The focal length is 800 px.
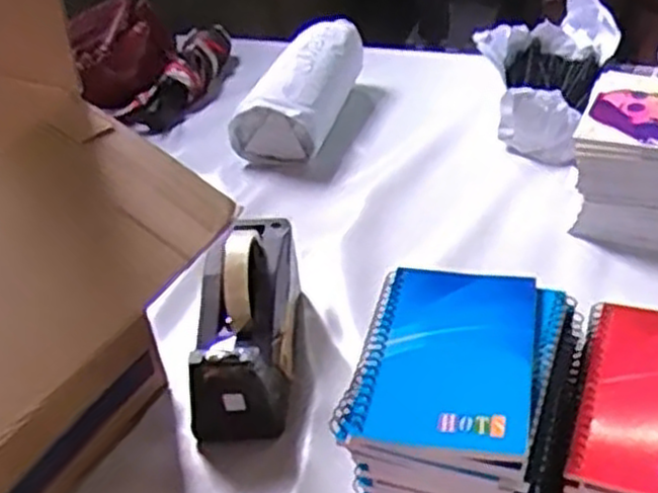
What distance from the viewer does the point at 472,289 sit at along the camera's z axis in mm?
448

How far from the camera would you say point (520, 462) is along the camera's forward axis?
35.1 cm

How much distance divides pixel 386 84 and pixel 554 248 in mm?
440

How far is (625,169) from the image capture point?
0.77 metres

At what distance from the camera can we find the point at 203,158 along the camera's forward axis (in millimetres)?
1047

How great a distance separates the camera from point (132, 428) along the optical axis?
689 mm

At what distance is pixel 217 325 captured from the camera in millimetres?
684

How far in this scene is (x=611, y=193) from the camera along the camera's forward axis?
31.13 inches

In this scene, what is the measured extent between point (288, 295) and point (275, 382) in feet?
0.29

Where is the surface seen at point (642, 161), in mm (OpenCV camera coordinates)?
(303, -82, 758)

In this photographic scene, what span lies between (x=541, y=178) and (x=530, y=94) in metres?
0.10

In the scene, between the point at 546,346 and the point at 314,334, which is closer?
the point at 546,346

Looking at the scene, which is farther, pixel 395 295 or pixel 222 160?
pixel 222 160

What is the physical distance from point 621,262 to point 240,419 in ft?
1.36

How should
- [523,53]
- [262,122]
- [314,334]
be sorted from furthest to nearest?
[523,53] > [262,122] > [314,334]

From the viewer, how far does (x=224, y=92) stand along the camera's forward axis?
46.25 inches

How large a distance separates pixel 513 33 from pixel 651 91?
28.7cm

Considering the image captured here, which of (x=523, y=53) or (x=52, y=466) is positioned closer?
(x=52, y=466)

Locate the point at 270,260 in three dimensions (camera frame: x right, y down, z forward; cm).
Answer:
(-5.1, 1.3, 71.0)

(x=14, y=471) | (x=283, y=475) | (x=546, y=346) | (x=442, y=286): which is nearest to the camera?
(x=546, y=346)

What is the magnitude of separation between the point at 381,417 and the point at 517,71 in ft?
2.54

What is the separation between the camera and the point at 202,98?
1.13m

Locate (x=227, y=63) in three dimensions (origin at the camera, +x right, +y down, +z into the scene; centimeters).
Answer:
(-15.2, -27.5, 121.3)
